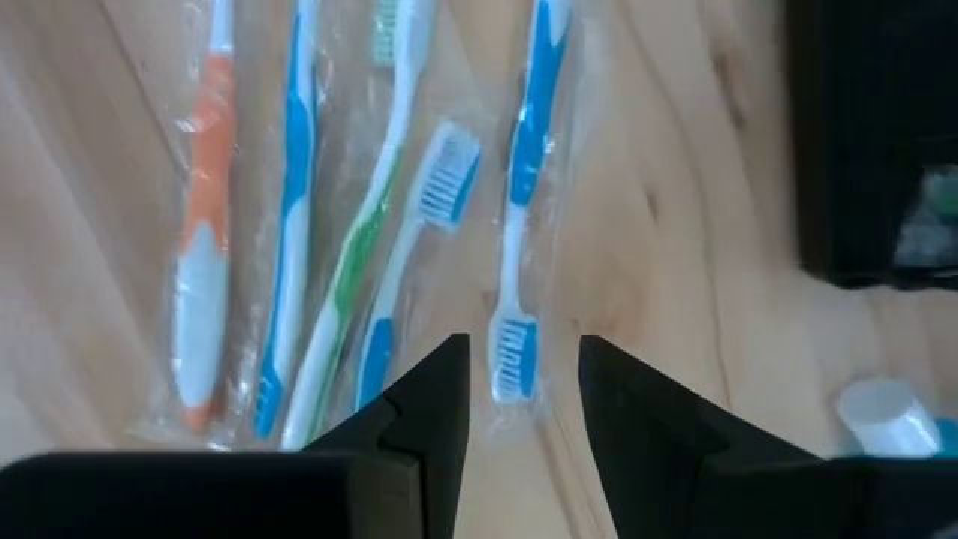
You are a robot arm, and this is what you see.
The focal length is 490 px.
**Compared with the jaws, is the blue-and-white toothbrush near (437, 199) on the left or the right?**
left

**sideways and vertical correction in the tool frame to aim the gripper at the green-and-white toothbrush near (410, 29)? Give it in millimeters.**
31mm to the left; 72mm up

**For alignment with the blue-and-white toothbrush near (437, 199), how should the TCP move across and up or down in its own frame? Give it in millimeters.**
24mm to the left; 23mm up

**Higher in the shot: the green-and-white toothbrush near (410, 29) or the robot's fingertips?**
the green-and-white toothbrush near (410, 29)

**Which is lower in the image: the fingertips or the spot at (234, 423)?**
the spot at (234, 423)

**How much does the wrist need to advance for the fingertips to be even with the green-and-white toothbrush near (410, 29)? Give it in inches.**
approximately 2.5in

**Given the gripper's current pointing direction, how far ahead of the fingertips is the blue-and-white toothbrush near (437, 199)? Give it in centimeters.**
approximately 5.3cm

